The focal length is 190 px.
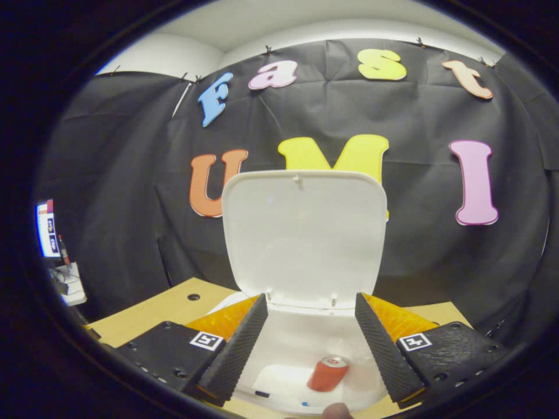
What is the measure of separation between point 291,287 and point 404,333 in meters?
0.184

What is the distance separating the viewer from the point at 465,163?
31.4 cm

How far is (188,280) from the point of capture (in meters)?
0.783

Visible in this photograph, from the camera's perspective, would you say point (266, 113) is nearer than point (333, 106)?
No

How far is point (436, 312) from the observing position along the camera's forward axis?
36.9 cm

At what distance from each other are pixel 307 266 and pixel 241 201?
0.124 metres

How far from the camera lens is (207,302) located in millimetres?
612

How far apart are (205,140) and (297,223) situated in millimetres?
790

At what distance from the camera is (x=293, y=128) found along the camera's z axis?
0.584 metres

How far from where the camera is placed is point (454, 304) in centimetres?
36.1

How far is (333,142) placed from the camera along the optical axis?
524 mm

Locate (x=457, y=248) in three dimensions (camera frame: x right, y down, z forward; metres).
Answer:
(0.524, 0.131, 0.346)

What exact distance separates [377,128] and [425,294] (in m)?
0.651

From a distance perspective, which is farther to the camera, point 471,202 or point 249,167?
point 249,167

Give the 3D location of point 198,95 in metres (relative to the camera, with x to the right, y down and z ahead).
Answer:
(-0.542, -0.784, 0.851)

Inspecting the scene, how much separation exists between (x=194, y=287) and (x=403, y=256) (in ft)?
2.791

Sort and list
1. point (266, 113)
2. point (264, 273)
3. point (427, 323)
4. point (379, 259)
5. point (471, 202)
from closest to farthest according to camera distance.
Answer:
point (427, 323), point (379, 259), point (264, 273), point (471, 202), point (266, 113)

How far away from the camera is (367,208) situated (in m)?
0.183

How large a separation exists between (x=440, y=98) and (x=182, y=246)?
1306mm

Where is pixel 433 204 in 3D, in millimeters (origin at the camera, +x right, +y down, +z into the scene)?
(428, -22, 388)

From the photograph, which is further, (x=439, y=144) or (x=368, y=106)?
(x=368, y=106)

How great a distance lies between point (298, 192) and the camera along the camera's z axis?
0.670ft

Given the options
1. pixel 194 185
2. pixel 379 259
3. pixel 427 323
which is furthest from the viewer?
pixel 194 185
